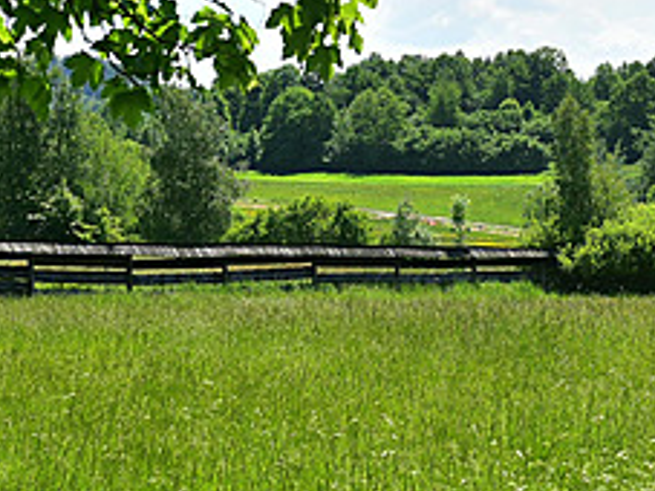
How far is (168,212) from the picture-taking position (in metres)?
64.4

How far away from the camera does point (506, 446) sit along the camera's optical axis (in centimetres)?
899

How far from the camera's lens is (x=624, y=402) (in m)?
10.6

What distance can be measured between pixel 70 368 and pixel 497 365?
14.3 ft

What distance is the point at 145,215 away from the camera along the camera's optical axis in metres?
64.6

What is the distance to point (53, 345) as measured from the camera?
14142mm

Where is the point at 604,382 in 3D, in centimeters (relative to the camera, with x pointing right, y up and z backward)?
(281, -140, -1186)

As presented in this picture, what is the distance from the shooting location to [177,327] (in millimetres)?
15903

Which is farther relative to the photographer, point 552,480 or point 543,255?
point 543,255

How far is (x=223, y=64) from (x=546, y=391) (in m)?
6.66

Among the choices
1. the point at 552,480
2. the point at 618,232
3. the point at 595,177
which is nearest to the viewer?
the point at 552,480

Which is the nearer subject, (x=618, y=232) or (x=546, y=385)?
(x=546, y=385)

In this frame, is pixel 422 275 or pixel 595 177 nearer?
pixel 422 275

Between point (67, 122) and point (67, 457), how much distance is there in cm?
5623

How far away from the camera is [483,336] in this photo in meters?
15.0

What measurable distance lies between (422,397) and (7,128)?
5194cm

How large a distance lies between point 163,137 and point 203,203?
4.75 meters

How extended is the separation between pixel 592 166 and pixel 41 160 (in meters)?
27.2

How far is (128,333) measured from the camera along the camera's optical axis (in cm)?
1541

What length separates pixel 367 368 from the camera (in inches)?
496

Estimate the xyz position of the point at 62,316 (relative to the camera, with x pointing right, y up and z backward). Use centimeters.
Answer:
(-364, -96, -1742)

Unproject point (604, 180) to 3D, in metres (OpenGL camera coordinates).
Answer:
(13.43, 3.13, -56.32)

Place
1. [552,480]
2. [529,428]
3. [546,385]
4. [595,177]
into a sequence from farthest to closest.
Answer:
[595,177] > [546,385] > [529,428] > [552,480]
